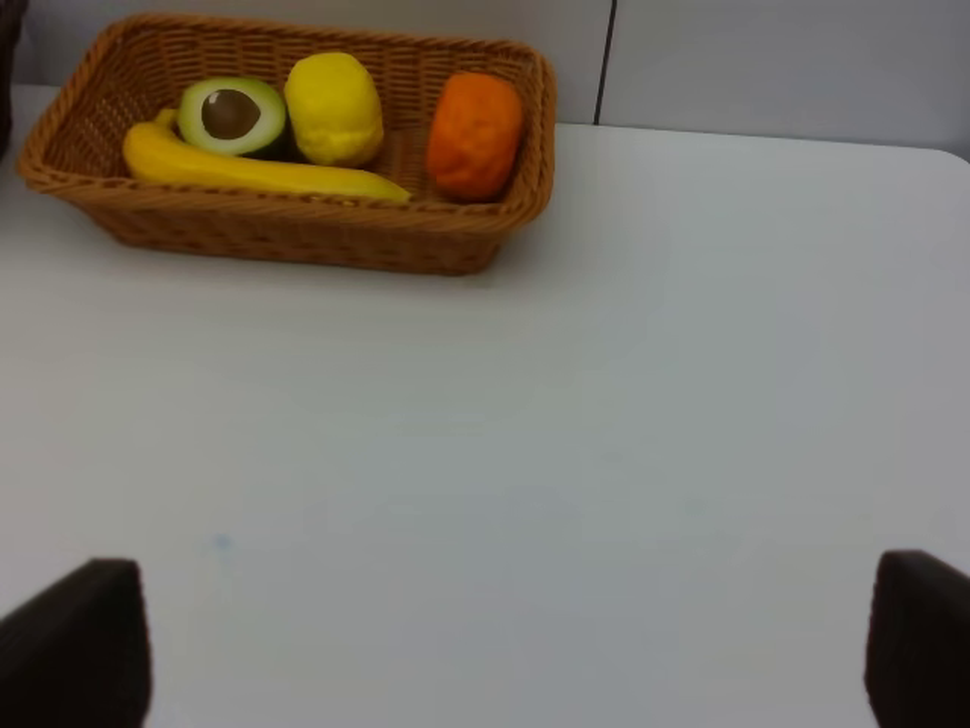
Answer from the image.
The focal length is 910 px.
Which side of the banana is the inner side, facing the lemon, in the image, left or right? right
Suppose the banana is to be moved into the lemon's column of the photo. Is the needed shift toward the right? yes
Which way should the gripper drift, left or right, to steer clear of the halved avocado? right
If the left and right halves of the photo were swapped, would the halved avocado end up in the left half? no
